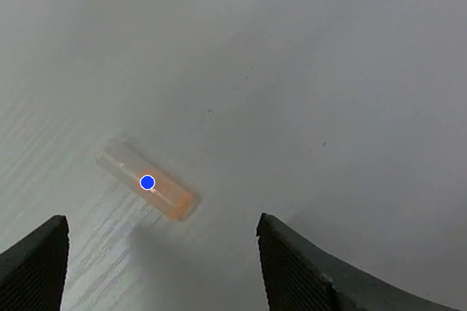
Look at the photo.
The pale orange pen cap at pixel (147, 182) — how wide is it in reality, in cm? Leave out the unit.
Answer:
1.4
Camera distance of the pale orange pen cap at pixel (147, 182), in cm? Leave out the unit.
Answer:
18.4
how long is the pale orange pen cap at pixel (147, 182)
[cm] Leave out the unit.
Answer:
4.5
